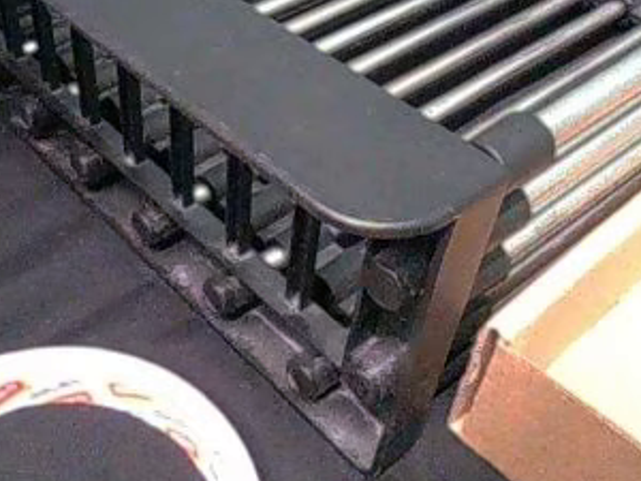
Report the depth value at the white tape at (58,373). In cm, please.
19.4 cm.
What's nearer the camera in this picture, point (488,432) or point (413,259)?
Point (413,259).
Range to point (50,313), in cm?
22.0 cm.
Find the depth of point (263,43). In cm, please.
15.9 cm.
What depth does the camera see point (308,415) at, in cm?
20.0 cm.
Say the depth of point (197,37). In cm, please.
16.0 cm.
